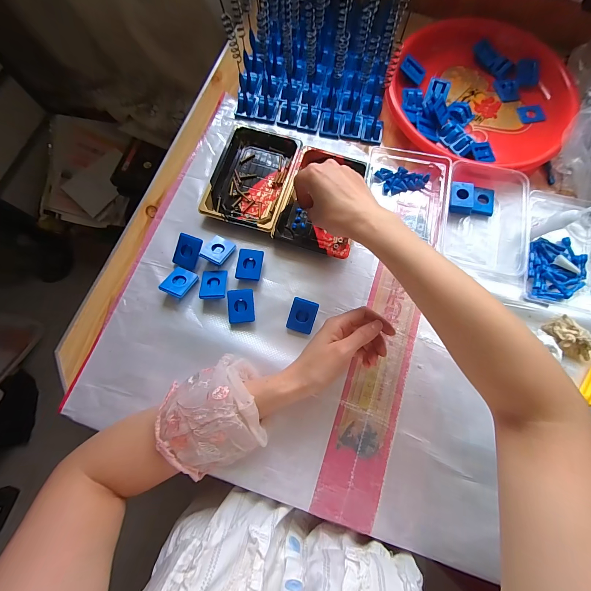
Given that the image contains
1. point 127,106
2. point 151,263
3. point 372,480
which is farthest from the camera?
point 127,106

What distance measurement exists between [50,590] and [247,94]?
613 millimetres

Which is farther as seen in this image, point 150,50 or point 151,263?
point 150,50

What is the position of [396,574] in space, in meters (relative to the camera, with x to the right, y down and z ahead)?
(0.098, 0.270, 0.283)

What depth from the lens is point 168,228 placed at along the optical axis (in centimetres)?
43.0

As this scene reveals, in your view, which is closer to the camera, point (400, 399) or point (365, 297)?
point (400, 399)

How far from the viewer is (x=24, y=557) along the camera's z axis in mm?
242

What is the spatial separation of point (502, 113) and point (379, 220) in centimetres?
40.9

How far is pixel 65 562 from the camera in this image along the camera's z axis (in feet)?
0.797

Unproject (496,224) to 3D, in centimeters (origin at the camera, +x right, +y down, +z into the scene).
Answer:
(30.9, -10.8, 43.4)

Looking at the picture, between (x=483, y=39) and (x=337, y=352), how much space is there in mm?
603

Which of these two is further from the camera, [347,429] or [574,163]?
[574,163]

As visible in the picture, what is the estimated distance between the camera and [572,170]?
17.11 inches

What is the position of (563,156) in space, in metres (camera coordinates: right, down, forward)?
(0.424, -0.221, 0.445)

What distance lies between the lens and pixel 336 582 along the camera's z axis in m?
0.265

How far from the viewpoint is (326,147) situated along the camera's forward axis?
0.483 m

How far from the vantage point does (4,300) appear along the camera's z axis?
131.0cm

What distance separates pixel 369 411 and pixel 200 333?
23.9 centimetres

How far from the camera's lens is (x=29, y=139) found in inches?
34.82

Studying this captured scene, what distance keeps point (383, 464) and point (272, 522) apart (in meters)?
0.141

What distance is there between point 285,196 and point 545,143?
1.485 feet

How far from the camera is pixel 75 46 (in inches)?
35.44

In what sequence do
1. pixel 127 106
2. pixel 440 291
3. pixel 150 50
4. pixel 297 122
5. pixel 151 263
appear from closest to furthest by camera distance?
pixel 440 291, pixel 151 263, pixel 297 122, pixel 150 50, pixel 127 106
